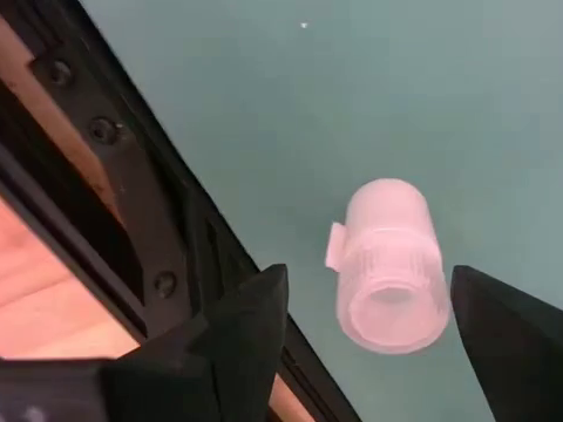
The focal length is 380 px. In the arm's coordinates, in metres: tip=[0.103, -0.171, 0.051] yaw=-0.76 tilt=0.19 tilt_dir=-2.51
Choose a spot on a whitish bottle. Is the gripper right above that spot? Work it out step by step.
Whitish bottle: pixel (391, 266)
Where the gripper would land: (371, 280)
Gap right in the image ≈ 0.005 m
Gap up in the image ≈ 0.008 m
Image right, in the arm's axes = (cos(yaw), sin(yaw)) = (cos(-0.76), sin(-0.76)) = (0.725, -0.689)
Image up, in the arm's axes = (-sin(yaw), cos(yaw)) = (0.689, 0.725)
Move = gap right × image right + gap up × image up = 0.005 × (0.725, -0.689) + 0.008 × (0.689, 0.725) = (0.009, 0.002) m
New position = tip + move = (0.103, -0.171) + (0.009, 0.002) = (0.112, -0.169) m
Distance to move = √(0.009² + 0.002²) = 0.009 m
Lined up (within 0.02 m)? 0.009 < 0.02, so yes
